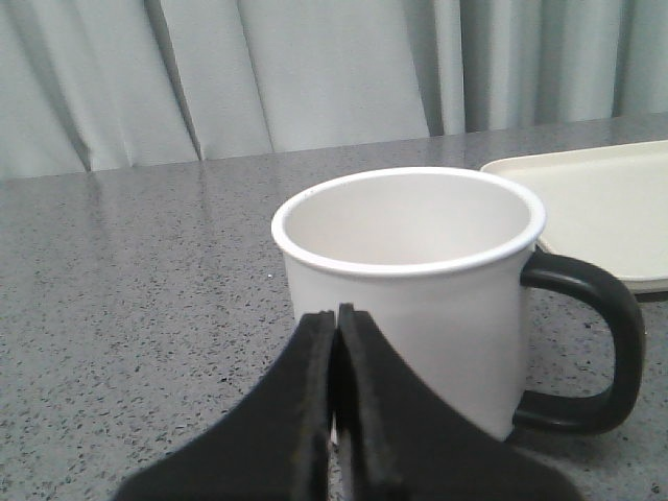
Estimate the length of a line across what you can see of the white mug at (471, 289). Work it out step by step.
True size: about 13.2 cm
Endpoints: (305, 190), (638, 389)
Size in pixels = sqrt((638 - 305)^2 + (389 - 190)^2) = 388 px
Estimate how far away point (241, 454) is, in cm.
6.2
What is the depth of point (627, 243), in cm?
31.4
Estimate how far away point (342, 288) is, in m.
0.15
